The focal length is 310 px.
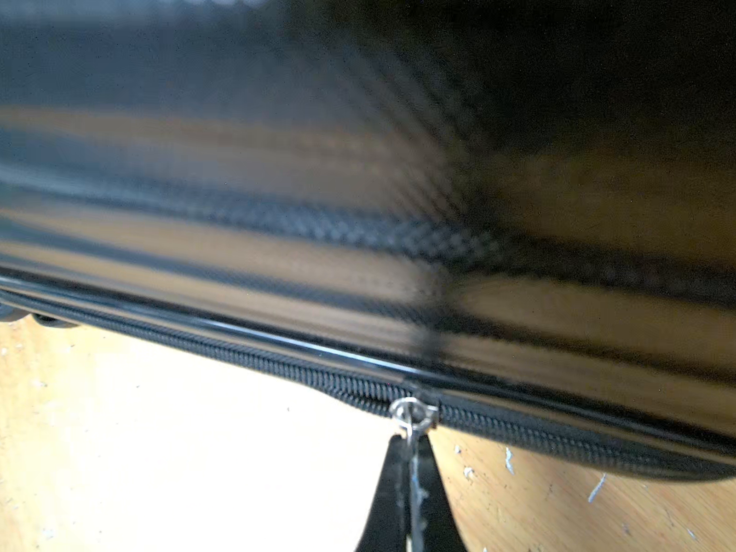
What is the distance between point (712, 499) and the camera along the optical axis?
0.14m

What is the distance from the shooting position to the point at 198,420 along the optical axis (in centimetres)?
20.2

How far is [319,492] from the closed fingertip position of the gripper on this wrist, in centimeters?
10.5

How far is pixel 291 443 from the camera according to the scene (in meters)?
0.19

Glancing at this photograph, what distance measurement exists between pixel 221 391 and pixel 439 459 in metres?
0.14

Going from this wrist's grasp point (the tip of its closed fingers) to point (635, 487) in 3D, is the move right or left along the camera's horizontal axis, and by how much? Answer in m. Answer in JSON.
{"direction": "right", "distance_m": 0.131}

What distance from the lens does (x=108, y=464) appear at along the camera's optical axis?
0.655 ft

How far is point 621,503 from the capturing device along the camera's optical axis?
14.8 cm

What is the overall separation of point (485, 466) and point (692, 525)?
0.331 ft

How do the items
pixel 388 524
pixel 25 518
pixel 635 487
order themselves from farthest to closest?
pixel 25 518
pixel 635 487
pixel 388 524

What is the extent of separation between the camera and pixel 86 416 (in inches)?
8.46

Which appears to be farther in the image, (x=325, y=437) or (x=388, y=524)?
(x=325, y=437)

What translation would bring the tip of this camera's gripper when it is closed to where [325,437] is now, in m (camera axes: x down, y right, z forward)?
(0.038, -0.033, 0.089)

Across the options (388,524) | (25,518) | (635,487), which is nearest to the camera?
(388,524)

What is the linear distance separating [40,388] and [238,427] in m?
0.15

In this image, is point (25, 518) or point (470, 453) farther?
point (25, 518)

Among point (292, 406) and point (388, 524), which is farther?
point (292, 406)

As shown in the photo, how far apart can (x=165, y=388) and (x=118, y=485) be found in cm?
5.2

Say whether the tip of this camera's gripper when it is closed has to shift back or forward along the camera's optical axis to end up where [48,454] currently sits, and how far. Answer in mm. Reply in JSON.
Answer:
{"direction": "forward", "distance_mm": 113}

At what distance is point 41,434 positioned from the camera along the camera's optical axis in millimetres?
214

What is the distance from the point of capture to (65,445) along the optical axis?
0.686 ft

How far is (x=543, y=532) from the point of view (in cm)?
14.9

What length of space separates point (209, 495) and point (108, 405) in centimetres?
9.3

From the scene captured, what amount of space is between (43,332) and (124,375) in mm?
82

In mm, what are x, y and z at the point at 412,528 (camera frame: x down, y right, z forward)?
(52, 10, 68)

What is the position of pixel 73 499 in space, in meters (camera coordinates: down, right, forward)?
(0.120, -0.169, 0.194)

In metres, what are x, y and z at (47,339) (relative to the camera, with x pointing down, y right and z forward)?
(0.043, -0.230, 0.245)
